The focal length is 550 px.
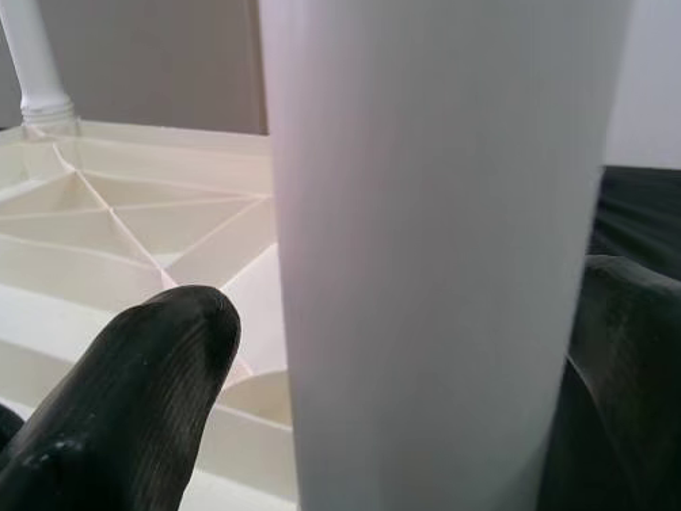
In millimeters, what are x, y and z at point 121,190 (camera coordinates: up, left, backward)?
(43, 145, -364)

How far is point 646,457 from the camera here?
67 millimetres

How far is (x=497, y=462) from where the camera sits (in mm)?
65

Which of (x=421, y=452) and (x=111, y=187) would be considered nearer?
(x=421, y=452)

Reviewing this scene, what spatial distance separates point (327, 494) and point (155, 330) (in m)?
0.03

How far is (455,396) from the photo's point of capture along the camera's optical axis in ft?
0.20

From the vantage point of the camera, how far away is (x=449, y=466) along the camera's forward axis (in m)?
0.07

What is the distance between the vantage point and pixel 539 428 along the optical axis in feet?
0.22

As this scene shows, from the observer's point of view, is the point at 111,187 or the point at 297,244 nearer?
the point at 297,244

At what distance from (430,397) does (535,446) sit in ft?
0.06

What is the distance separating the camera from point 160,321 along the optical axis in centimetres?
7.5

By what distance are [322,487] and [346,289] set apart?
0.03m

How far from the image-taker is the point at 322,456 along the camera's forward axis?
0.07 m

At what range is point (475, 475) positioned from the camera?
65 mm

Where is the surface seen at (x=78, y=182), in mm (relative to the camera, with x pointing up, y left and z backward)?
(51, 184, -385)

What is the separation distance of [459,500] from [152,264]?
0.679 ft

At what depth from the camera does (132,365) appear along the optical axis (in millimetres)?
67

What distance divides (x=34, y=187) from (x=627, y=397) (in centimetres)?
39.7

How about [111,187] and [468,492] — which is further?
[111,187]

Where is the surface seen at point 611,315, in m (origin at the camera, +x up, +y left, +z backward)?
(-0.008, -0.037, -0.074)

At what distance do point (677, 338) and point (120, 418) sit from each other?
0.217ft
